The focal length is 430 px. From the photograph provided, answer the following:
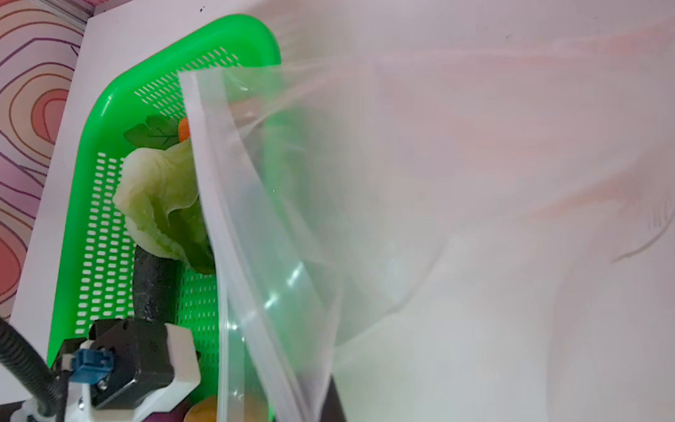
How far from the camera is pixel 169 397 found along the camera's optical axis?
22.4 centimetres

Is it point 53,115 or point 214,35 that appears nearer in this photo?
point 214,35

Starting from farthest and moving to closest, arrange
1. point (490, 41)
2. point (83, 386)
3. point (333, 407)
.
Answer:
point (490, 41) > point (83, 386) > point (333, 407)

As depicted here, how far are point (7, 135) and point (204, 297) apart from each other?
1.634 ft

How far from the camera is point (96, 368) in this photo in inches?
8.61

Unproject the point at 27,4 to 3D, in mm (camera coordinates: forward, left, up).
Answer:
(657, 529, 329)

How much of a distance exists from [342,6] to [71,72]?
577 mm

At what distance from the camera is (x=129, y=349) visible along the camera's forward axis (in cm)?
21.6

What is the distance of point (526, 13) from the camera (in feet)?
1.066

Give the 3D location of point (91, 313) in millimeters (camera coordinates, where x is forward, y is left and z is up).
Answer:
(420, 244, -92)

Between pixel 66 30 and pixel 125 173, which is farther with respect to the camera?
pixel 66 30

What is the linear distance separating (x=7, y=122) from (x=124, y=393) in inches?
25.81

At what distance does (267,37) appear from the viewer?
0.325 m

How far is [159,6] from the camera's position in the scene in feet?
1.988

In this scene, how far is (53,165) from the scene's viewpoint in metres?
0.678

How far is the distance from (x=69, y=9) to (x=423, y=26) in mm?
674

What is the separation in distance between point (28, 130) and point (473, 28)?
715mm

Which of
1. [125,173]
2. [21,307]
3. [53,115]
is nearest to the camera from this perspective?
[125,173]

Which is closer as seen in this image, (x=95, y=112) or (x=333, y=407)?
(x=333, y=407)

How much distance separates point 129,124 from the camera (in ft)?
1.480

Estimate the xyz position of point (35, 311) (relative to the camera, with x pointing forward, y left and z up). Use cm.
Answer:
(61.1, 43.7, -13.3)

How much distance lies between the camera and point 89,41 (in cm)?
70.2

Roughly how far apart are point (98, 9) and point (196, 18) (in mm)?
308
